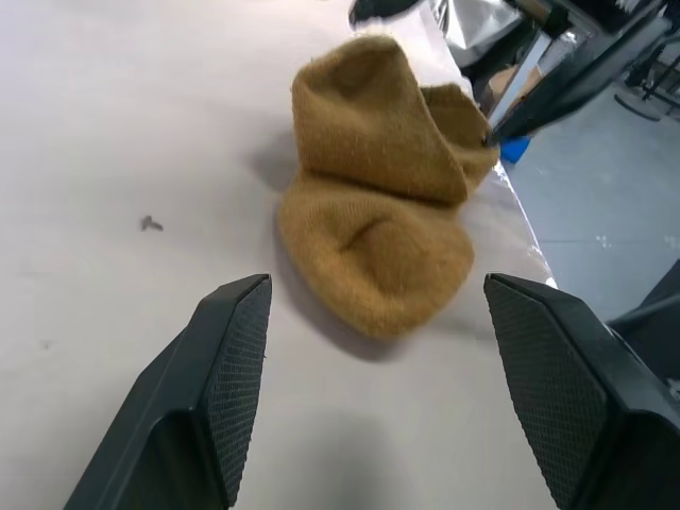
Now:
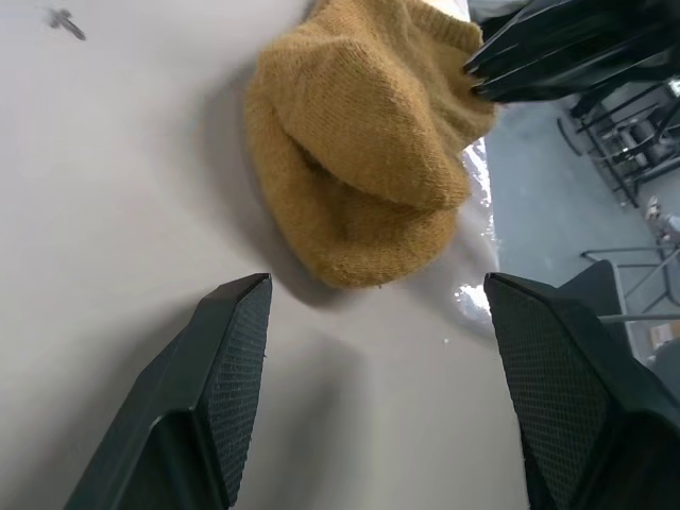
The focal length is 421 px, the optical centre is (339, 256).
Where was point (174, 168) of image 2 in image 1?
hidden
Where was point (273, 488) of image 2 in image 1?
out of view
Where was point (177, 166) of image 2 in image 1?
hidden
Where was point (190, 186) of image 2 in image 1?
hidden
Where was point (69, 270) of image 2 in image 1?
hidden
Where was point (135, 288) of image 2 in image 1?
hidden
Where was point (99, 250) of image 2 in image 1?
hidden
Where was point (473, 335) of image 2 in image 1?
hidden
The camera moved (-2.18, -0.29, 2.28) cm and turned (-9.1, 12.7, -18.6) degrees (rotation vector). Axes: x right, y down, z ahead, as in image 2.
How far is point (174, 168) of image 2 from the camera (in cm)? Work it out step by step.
In image 1: hidden, so can't triangulate
Depth ≈ 10.1 cm
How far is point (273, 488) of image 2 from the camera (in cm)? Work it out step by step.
In image 1: out of view, so can't triangulate
Depth ≈ 8.4 cm
